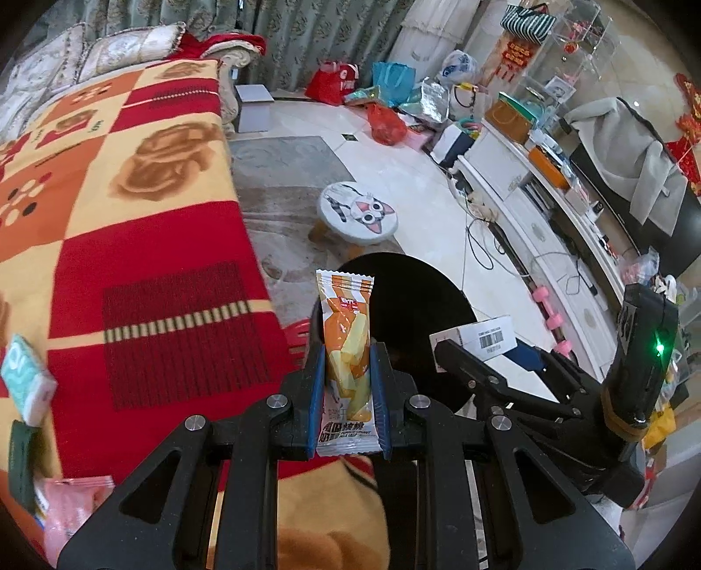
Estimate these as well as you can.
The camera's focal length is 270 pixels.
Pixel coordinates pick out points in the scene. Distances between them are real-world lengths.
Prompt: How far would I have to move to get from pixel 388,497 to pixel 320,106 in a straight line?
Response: 2.09 m

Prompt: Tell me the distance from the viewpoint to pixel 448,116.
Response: 1.54 m

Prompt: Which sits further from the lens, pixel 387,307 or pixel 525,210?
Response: pixel 525,210

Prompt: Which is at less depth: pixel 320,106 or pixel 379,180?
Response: pixel 379,180

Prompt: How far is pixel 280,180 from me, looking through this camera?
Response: 1.05 m

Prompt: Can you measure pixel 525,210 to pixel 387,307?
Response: 1.32 m

